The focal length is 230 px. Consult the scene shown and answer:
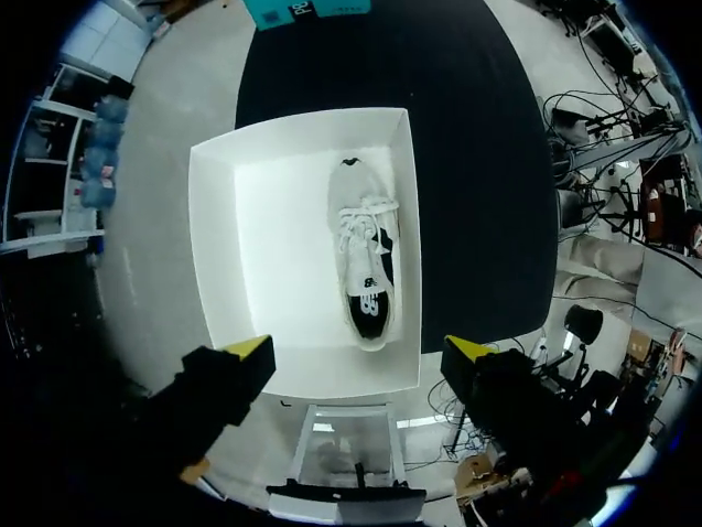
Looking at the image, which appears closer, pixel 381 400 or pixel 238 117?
pixel 238 117

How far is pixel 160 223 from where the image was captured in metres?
1.200

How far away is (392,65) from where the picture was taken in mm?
342

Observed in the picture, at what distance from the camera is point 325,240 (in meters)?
0.401

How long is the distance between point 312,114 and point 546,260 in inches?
21.39

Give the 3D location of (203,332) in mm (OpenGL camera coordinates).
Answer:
(-1014, -477, -1312)

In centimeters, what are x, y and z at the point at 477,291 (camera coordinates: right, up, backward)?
(24.9, -5.6, -40.7)

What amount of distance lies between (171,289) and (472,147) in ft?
5.928

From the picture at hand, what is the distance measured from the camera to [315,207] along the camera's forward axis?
393 mm

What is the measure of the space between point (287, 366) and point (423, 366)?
113.5cm

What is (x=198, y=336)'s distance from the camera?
4.335 feet

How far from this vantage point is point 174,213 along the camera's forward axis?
1187mm

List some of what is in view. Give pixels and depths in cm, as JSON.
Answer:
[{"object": "grey shoe", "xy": [366, 270], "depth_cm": 31.4}, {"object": "white box", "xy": [213, 275], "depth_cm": 31.9}]

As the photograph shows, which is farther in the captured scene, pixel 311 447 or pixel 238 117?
pixel 311 447

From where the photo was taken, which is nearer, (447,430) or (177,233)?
(177,233)

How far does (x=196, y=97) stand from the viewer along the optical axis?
103.7cm

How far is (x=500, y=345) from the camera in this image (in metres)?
1.209

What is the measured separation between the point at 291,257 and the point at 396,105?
348 mm
